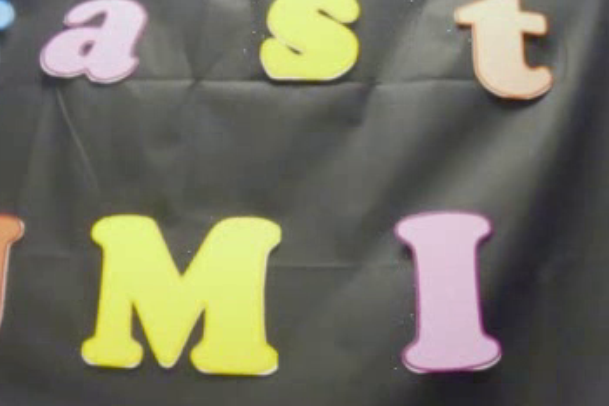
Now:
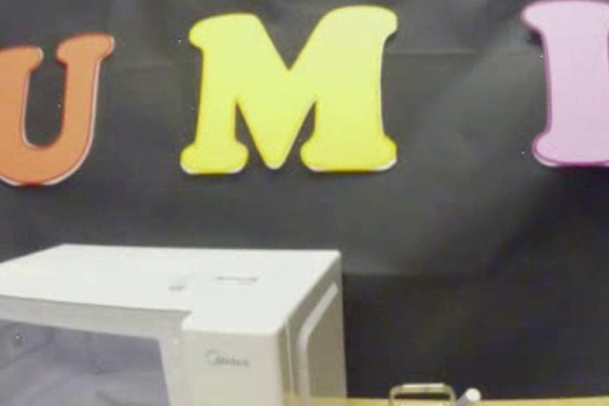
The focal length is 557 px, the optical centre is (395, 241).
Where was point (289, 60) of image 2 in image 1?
[181, 266]
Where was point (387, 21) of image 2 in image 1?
[271, 233]
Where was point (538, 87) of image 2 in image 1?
[408, 300]
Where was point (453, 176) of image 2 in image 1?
[330, 383]
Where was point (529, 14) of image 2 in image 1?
[402, 228]
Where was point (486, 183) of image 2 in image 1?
[360, 390]
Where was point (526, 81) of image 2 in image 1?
[397, 294]
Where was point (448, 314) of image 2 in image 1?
out of view
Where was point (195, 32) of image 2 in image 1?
[97, 228]
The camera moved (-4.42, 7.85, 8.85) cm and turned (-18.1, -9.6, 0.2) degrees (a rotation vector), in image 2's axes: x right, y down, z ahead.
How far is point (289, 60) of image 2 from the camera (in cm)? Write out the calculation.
Match in image 1: (181, 266)
Lens distortion: too large to triangulate
Depth by eye ≈ 84.6 cm
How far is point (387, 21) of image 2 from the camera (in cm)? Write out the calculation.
Match in image 1: (271, 233)
Lens distortion: too large to triangulate
Depth by eye ≈ 82.4 cm
